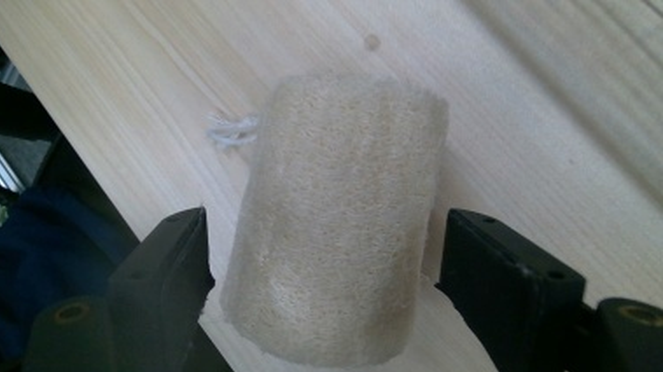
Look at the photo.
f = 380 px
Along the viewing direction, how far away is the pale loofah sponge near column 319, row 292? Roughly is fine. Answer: 10 cm
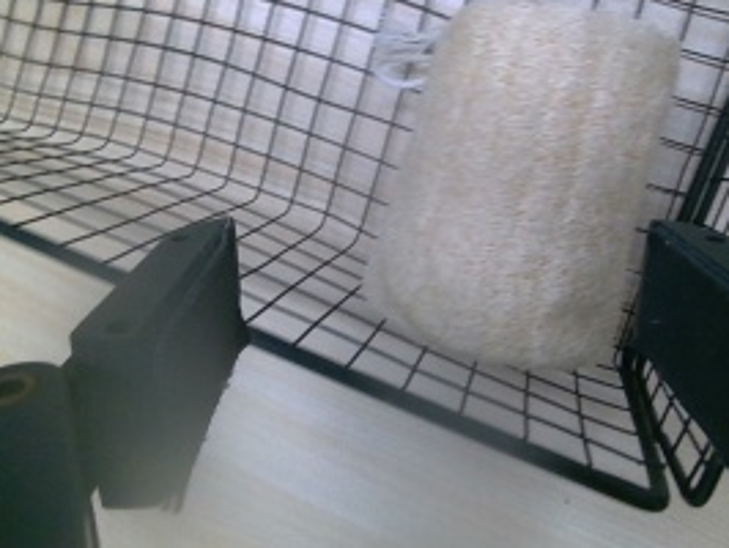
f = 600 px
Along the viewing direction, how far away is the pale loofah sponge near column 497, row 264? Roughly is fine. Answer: 13 cm
